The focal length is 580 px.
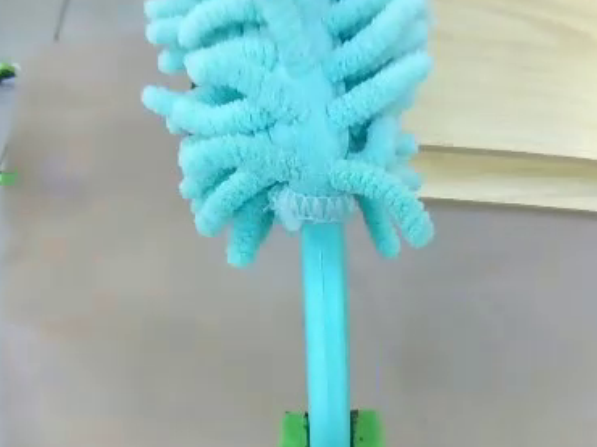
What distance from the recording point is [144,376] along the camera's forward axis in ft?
2.053

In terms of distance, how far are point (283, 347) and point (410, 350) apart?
133mm

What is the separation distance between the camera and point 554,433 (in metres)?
0.537

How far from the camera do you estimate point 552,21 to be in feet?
0.781

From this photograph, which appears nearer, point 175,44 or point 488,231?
point 175,44

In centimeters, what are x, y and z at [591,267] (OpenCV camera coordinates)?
(30.0, 4.0, 54.3)

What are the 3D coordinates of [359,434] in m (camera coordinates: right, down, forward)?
(0.013, 0.046, 0.121)

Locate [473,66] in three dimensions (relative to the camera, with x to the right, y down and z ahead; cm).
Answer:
(7.7, -7.0, 24.3)

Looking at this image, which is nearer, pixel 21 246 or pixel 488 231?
pixel 488 231

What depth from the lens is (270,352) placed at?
60.0 centimetres

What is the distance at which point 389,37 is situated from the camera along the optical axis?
10.2cm

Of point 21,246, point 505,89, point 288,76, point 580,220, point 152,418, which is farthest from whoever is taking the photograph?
point 21,246

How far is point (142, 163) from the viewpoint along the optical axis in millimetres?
641

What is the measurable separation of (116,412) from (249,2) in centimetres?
62.3

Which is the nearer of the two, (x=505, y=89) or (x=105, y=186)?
(x=505, y=89)

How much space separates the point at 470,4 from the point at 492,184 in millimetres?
192

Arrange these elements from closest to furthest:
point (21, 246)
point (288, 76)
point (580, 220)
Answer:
1. point (288, 76)
2. point (580, 220)
3. point (21, 246)

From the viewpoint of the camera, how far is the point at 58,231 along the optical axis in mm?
658

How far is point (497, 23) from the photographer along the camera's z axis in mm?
243

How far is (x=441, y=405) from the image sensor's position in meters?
0.562

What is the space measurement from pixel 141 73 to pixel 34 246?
246 mm

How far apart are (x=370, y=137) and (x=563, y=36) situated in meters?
0.180

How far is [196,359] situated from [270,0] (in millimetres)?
562
